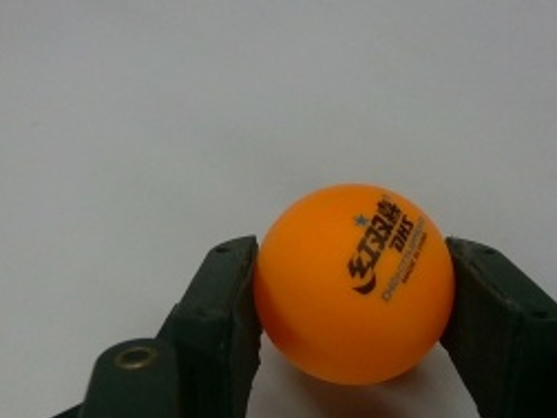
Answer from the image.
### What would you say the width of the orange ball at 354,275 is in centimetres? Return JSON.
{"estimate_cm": 3.4}

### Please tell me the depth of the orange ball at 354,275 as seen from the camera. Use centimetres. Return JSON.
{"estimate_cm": 7.5}

